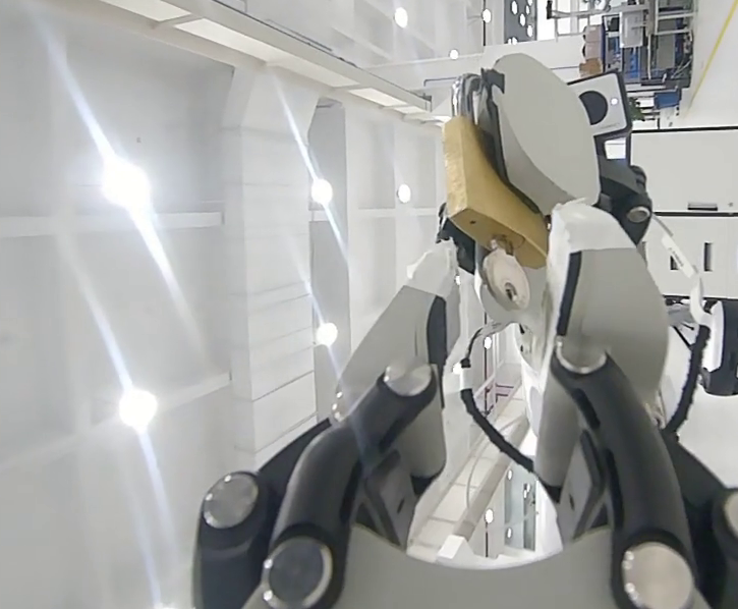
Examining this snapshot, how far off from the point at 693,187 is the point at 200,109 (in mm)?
3724

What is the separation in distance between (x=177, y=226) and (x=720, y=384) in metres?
3.904

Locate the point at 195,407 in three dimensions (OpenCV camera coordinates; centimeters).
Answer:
(-138.9, 80.1, 435.1)

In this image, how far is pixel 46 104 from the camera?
3.203m

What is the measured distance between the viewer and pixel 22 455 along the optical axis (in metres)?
3.324

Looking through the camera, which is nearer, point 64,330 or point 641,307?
point 641,307

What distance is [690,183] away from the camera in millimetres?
1811

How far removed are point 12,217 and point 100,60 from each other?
1.204 meters

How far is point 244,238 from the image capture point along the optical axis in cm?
427.7

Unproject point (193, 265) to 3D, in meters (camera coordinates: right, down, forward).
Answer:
(-1.386, -0.349, 4.147)

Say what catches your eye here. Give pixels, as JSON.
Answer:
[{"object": "brass padlock", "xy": [480, 190]}]

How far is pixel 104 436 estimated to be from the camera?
3.710 metres

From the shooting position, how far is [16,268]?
3247 millimetres

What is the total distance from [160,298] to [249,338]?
32.15 inches

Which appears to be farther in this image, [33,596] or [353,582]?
[33,596]

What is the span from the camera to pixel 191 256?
4116 millimetres

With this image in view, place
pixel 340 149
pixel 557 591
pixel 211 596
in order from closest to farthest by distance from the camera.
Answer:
pixel 557 591, pixel 211 596, pixel 340 149

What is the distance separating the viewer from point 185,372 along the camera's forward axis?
4234 mm
